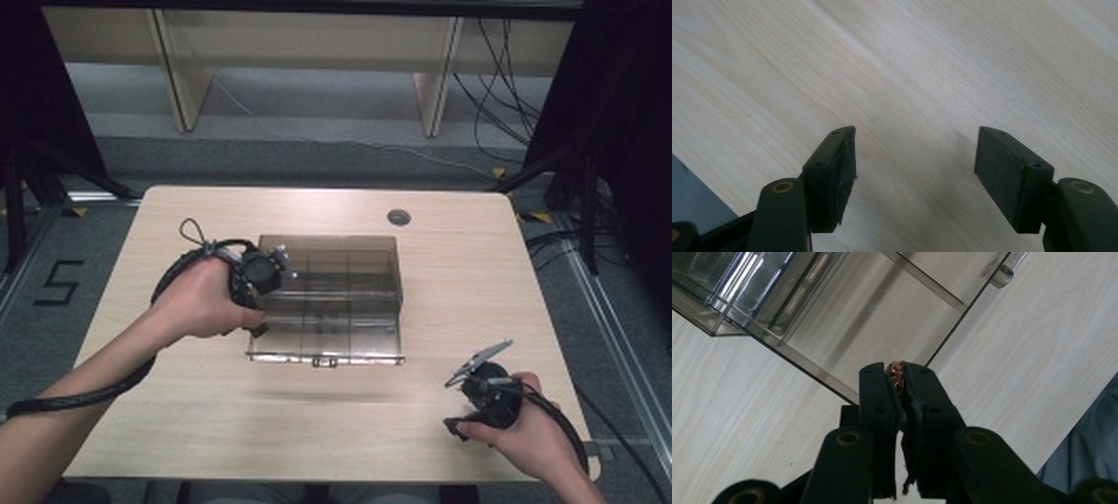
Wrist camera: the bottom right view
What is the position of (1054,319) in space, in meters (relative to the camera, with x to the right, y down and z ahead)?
(0.123, -0.045, 0.249)

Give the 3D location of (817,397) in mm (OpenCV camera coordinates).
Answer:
(-62, 15, 243)

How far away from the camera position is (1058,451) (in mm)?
317

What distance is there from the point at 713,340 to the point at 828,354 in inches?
3.63

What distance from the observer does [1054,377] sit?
255mm

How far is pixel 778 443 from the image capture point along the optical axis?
0.807ft

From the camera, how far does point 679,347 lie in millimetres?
230

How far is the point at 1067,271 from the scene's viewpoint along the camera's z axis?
244mm

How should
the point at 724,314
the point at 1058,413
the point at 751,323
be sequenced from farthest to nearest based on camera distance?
the point at 1058,413 > the point at 751,323 > the point at 724,314

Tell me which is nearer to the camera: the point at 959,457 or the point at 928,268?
the point at 959,457

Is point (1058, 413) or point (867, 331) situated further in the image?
point (1058, 413)

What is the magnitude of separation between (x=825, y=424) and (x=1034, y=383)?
0.169 meters

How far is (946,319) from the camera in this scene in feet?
0.796

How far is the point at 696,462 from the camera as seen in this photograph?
243 mm

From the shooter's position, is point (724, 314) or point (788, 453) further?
point (788, 453)

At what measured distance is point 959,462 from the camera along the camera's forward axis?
6.9cm

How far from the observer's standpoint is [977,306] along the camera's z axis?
0.243 m

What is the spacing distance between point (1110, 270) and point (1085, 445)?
156 millimetres

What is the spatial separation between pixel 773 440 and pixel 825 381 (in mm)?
65

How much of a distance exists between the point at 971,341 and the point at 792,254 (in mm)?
153

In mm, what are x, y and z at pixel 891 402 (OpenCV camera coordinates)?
(-1, 7, 90)

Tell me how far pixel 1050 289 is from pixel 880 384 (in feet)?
0.668

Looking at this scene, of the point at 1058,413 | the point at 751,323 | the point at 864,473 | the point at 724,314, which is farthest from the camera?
the point at 1058,413
